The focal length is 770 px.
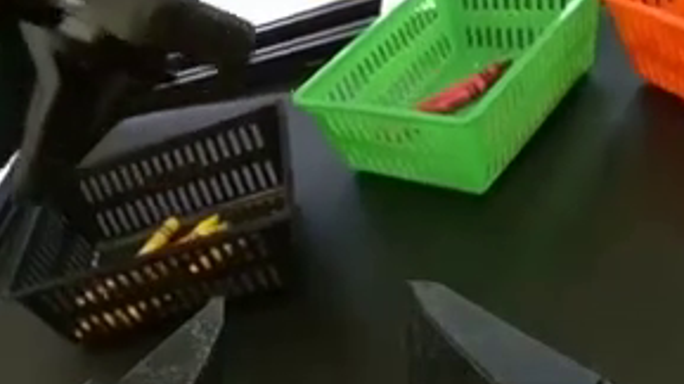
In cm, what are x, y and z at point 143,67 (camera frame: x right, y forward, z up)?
(-8.0, 29.8, 5.0)

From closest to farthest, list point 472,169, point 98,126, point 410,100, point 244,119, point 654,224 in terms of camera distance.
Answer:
point 98,126 → point 654,224 → point 472,169 → point 244,119 → point 410,100

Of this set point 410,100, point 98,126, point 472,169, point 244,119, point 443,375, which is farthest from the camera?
point 410,100

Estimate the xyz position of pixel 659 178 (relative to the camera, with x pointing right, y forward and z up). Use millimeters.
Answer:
(142, 374, 6)

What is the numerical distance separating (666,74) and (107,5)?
28.6 cm

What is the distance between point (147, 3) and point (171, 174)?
0.721ft

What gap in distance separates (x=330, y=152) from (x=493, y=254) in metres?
0.143

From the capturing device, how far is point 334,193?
441 mm

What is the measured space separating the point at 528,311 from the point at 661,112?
0.474ft

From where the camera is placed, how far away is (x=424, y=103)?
474 mm

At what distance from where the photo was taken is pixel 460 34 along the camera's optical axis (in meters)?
0.502

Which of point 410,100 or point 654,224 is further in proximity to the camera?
point 410,100

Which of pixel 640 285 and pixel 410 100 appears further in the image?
pixel 410 100

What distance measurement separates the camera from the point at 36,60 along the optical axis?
0.935 feet

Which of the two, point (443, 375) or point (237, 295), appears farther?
point (237, 295)

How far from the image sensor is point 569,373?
0.255 feet

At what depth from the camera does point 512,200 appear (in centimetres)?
39.1

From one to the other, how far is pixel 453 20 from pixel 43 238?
0.285 meters

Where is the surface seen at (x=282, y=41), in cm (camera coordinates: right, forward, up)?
(-5.0, 61.7, 12.1)

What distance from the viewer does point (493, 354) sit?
0.080 m

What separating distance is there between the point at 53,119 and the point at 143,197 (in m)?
0.161

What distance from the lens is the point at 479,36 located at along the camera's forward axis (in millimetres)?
495

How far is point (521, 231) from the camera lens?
1.222 ft
